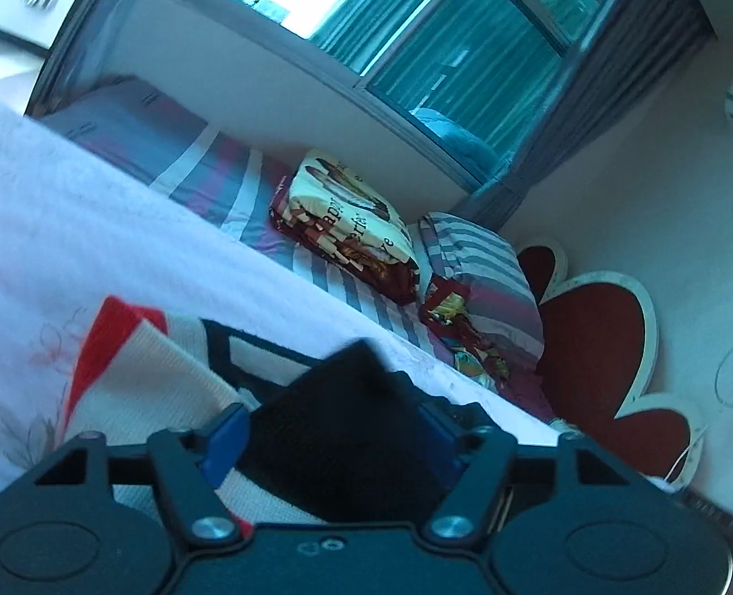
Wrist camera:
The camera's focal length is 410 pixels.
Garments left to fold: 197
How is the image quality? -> Dim and bluish, with some blur
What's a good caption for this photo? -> A gripper reaches toward dark and striped fabric in a bedroom with a bed by the window.
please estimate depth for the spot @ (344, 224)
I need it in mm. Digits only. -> 1080
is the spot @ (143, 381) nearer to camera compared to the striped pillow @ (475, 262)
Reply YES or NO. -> YES
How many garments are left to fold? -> 197 garments
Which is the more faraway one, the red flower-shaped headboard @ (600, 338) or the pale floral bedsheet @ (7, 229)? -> red flower-shaped headboard
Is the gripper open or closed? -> Open, with its fingers apart
